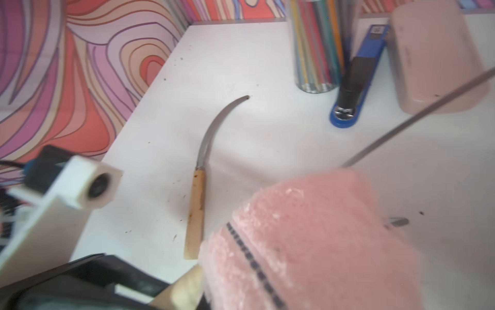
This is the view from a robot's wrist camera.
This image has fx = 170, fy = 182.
### Tell me if the blue stapler at (x=356, y=80) would slide into a 1.9 centimetres opening without touching the sides.
Nope.

### depth of the blue stapler at (x=356, y=80)
(Unit: centimeters) A rough figure will do.
22 centimetres.

### From the camera, how far is the smooth pink case at (x=434, y=53) (centimeters)? A rough figure will do.
22 centimetres.

